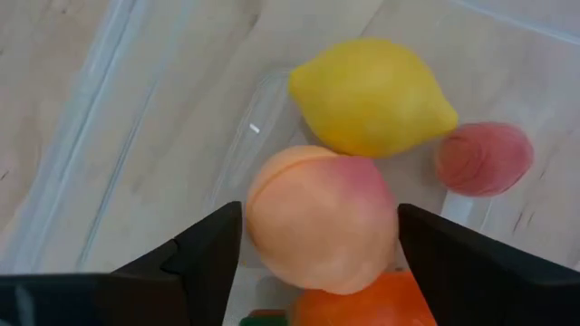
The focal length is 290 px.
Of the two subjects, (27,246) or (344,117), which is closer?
(344,117)

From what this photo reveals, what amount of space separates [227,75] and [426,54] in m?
0.094

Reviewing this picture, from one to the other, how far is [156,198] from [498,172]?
0.475 ft

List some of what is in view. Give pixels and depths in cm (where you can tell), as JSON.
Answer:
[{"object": "peach", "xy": [323, 217]}, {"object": "yellow lemon", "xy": [372, 95], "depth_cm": 9.3}, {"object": "small pinkish-red fruit", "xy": [483, 158], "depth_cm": 11.0}, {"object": "orange carrot", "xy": [363, 303], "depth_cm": 9.7}]

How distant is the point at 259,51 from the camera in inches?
5.51

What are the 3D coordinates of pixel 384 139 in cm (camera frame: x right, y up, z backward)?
(3.2, 0.9, -9.9)

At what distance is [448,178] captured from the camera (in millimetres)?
119

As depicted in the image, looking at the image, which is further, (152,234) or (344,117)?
(152,234)

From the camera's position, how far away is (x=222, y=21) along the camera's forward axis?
0.142 meters

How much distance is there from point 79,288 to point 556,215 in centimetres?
17.3

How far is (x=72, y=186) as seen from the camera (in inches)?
5.58

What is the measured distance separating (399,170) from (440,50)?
0.060 meters

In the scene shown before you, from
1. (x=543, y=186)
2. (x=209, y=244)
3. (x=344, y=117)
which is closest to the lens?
(x=209, y=244)

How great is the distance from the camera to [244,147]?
0.452ft

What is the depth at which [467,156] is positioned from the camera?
113mm

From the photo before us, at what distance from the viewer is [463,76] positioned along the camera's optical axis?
0.441ft

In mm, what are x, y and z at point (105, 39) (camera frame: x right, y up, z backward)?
(-92, 63, -145)

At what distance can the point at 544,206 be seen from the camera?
5.12 inches
